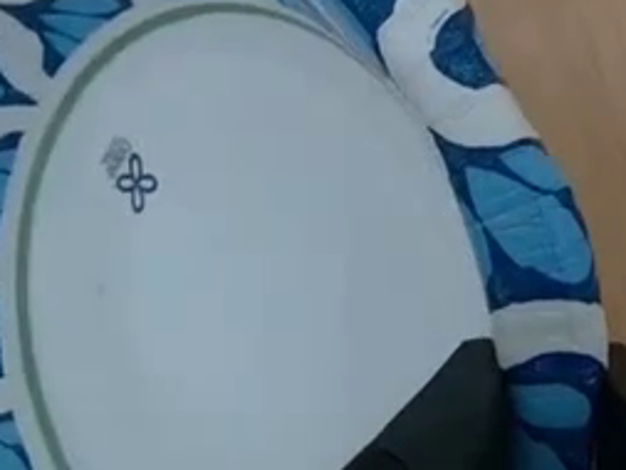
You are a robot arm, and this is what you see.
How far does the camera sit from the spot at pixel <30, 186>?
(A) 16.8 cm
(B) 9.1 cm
(A)
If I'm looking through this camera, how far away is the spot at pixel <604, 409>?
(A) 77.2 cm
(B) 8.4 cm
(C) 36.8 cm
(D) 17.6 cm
(B)
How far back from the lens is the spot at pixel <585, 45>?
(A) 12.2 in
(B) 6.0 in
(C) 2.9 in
(B)
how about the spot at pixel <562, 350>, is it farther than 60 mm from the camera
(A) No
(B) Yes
(B)
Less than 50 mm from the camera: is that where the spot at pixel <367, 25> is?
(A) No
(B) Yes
(A)
